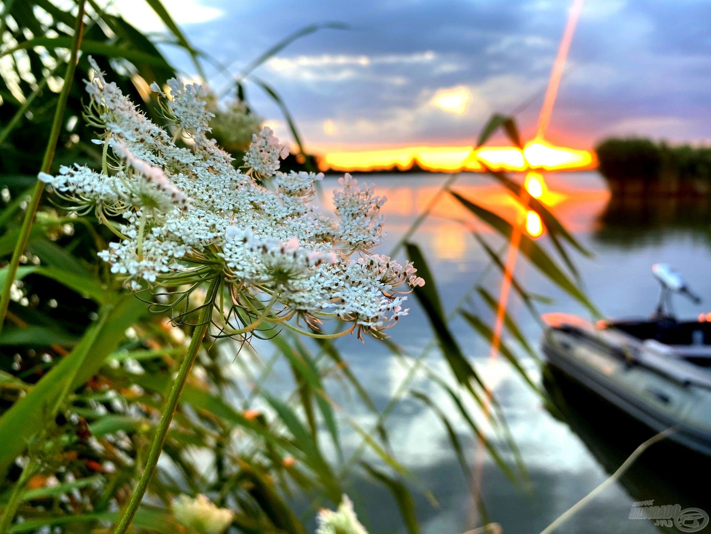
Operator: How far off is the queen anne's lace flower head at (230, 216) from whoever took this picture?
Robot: 195 mm.
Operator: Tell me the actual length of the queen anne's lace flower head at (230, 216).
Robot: 90 mm.
